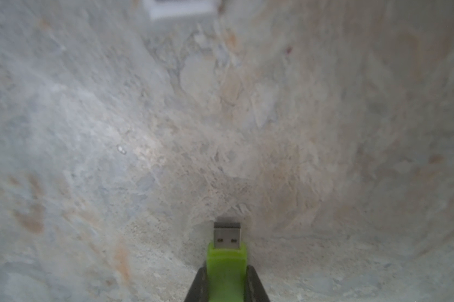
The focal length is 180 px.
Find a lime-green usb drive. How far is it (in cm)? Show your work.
Pixel: (227, 253)
Opposite edges: (206, 268), (246, 268)
Apparent size = 246 - 206 = 40 px
True size ≈ 1.8 cm
Depth = focal length * true size / apparent size = 180 * 1.8 / 40 = 8.1 cm
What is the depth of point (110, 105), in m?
0.064
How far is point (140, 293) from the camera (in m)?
0.107
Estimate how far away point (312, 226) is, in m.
0.090
